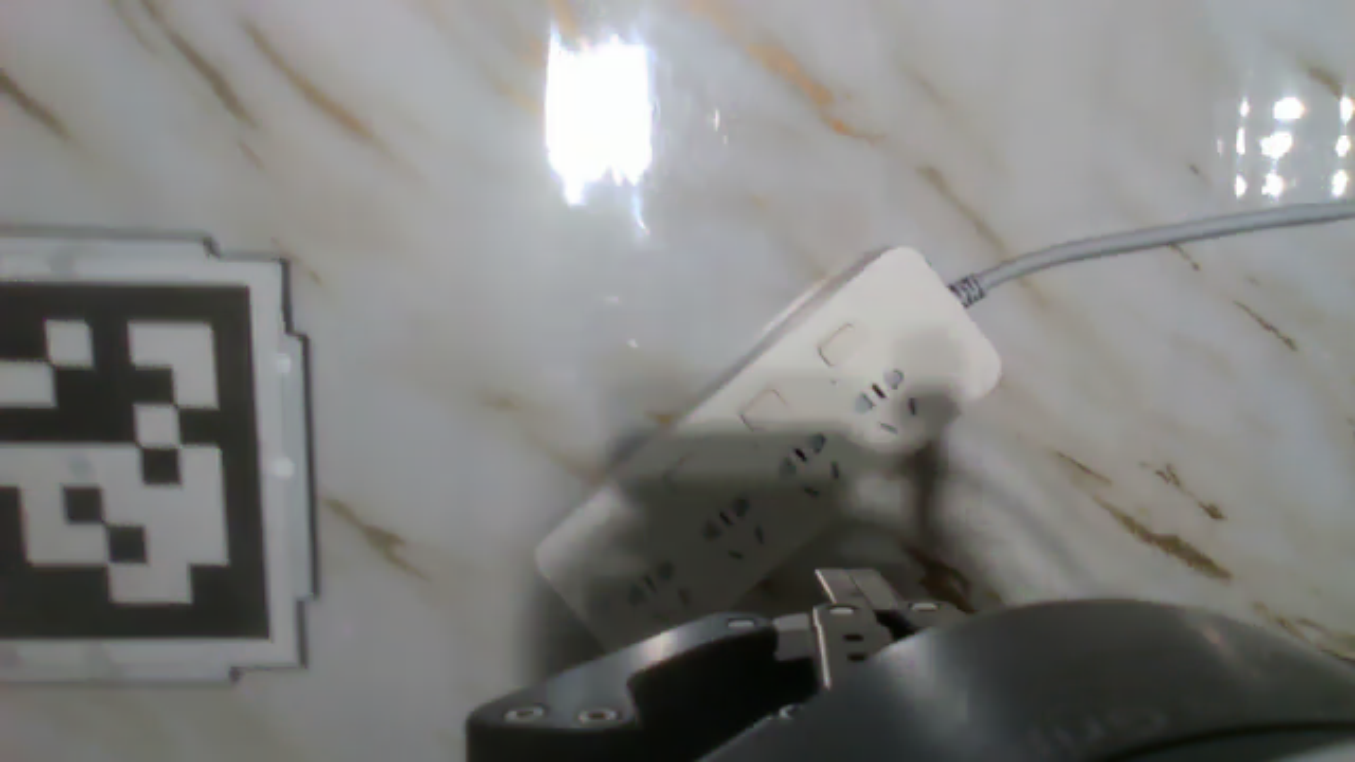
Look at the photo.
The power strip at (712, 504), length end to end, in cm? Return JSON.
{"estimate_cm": 20.8}

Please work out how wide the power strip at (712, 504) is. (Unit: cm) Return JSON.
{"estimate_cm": 7.5}

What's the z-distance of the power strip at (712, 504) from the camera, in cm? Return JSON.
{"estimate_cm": 40.6}

